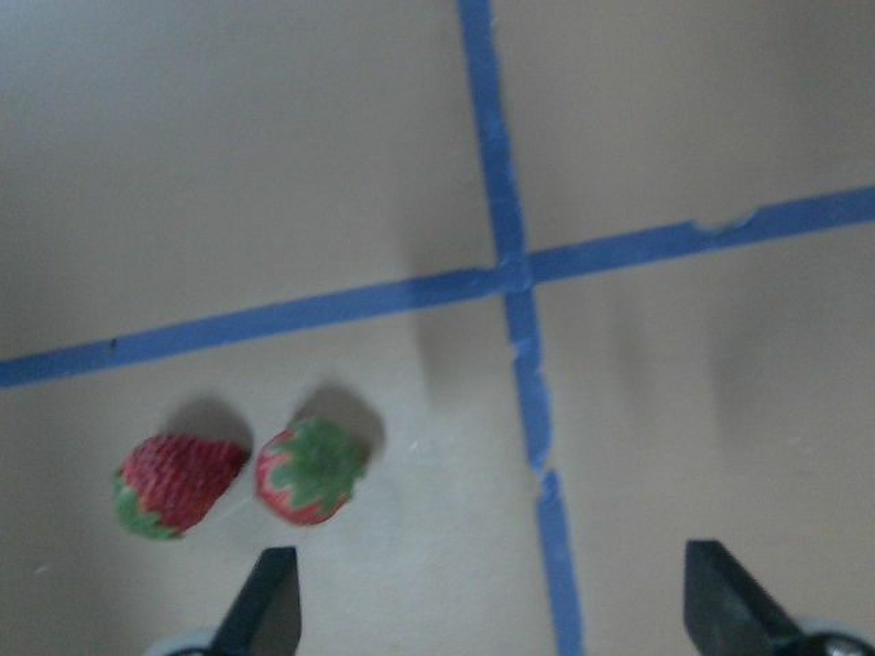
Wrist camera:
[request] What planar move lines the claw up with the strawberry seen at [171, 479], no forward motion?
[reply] Left 3.7 inches, up 0.3 inches
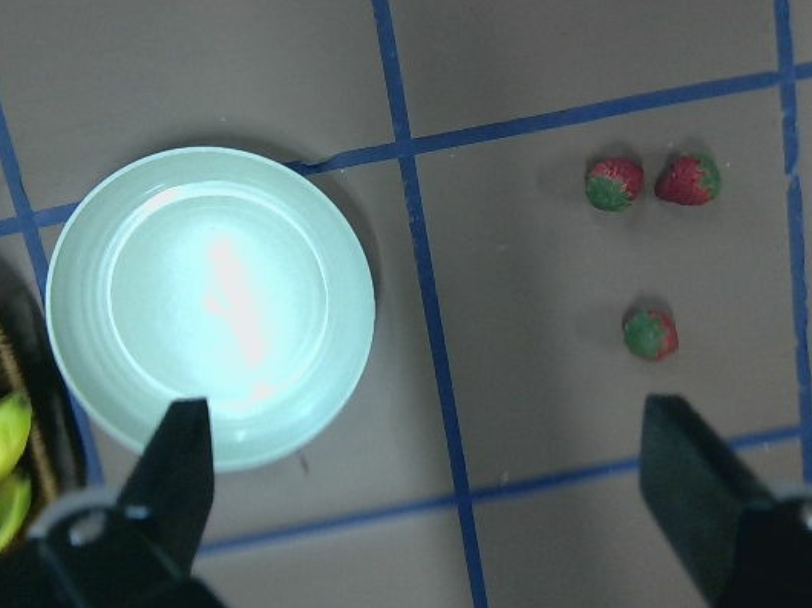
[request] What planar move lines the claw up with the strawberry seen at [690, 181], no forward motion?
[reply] Right 6.6 inches, up 0.7 inches
